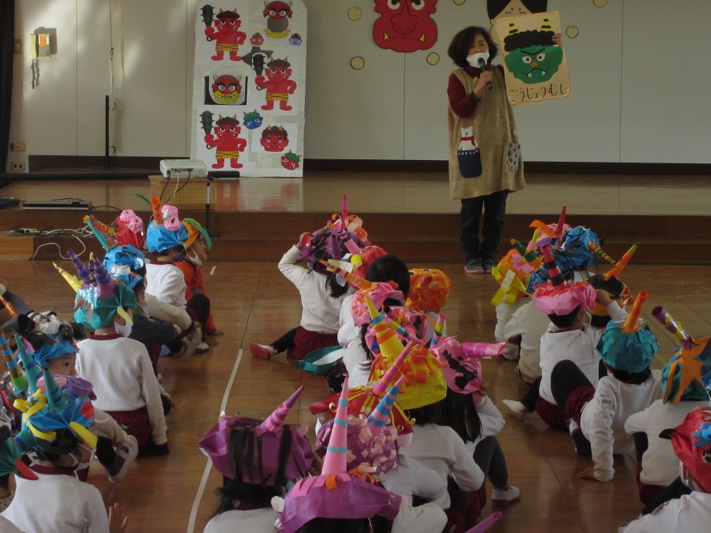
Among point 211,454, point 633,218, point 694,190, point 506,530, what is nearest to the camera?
point 211,454

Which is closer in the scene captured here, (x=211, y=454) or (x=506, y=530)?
(x=211, y=454)

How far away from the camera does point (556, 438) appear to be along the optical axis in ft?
16.9

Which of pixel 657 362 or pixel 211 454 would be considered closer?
pixel 211 454

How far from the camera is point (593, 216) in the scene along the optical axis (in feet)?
31.7

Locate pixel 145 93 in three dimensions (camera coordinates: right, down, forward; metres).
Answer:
(-2.16, -1.79, 12.32)

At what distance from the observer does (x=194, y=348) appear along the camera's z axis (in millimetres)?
6488

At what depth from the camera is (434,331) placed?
170 inches

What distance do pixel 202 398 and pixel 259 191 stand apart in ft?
17.3

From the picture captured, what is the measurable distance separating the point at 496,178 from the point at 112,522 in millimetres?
5154

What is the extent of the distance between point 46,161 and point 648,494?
376 inches

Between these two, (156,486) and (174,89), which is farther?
(174,89)

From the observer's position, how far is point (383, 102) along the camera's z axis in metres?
12.4

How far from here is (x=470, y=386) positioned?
3.77 metres

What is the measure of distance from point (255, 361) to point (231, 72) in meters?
6.12

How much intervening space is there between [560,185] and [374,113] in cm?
212

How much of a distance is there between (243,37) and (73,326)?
787 cm

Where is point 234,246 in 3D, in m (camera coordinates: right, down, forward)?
(-0.95, -0.16, 9.39)

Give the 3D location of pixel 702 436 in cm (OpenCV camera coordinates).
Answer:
(90, 44, 311)

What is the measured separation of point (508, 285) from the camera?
5.79 metres

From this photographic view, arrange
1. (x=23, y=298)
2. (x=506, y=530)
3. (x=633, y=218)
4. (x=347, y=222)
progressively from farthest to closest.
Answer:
1. (x=633, y=218)
2. (x=23, y=298)
3. (x=347, y=222)
4. (x=506, y=530)

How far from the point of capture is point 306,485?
276cm

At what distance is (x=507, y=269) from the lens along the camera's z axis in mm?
5820
